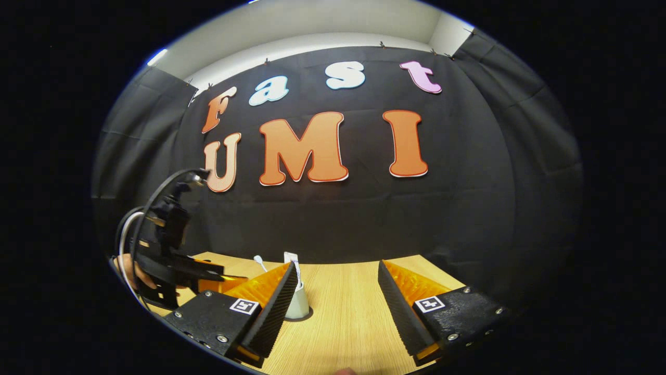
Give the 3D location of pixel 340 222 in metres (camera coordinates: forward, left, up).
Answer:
(0.602, -0.019, -0.125)

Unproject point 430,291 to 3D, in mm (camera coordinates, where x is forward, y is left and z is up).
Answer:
(78, -64, -75)

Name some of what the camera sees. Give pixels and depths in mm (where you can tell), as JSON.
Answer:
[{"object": "pale wall", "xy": [312, 40]}, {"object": "cup", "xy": [299, 304], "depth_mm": 267}]

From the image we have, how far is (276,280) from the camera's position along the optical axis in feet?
0.350

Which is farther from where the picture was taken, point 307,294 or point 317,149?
point 317,149

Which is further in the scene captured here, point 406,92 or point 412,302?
point 406,92

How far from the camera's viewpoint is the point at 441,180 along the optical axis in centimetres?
52.9

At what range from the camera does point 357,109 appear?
0.586m

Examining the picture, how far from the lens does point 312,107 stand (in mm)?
620

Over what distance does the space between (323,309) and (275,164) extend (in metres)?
0.589

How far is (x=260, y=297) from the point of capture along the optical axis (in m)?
0.080

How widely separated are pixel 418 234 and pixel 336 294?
38.9 cm

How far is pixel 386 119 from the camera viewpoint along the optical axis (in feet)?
1.848

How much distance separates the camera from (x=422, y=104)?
53.5 centimetres

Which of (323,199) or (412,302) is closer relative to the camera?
(412,302)

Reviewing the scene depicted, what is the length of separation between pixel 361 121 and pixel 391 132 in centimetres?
12.2

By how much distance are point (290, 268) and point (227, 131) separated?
2.896 feet

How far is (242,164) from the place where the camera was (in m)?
0.665
